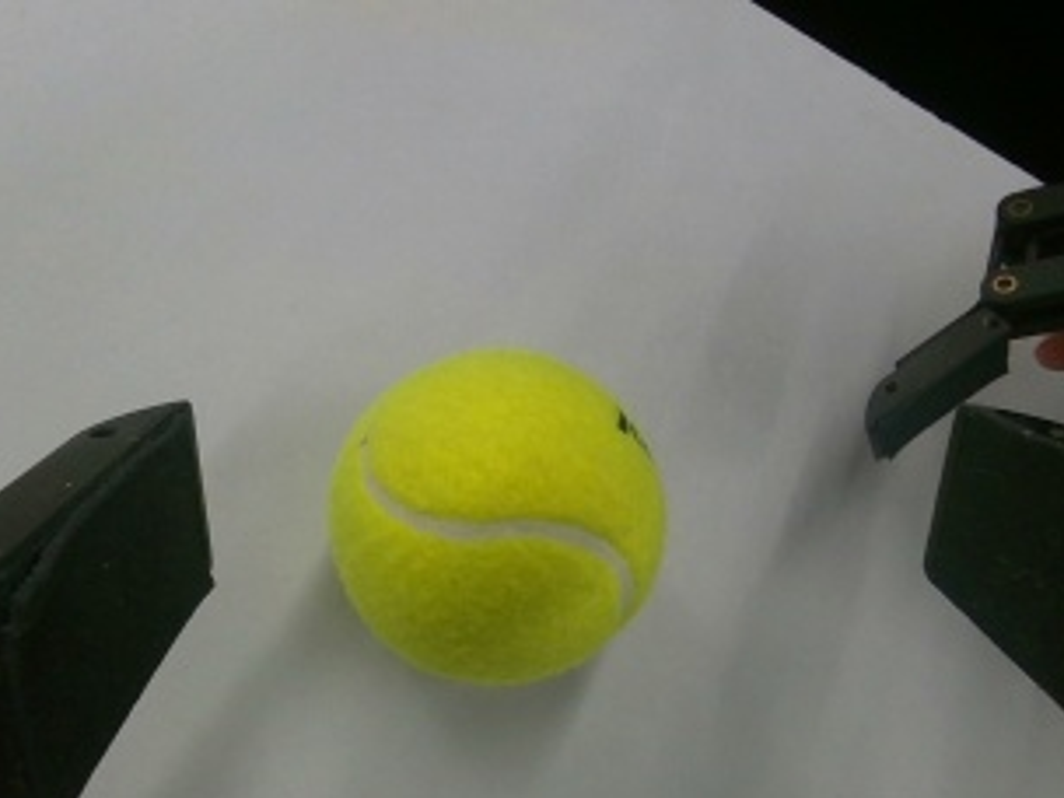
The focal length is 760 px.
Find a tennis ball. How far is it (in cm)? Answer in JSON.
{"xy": [498, 512], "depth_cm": 12.3}
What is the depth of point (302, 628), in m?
0.17
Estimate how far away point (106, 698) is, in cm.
7.6
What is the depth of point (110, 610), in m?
0.08
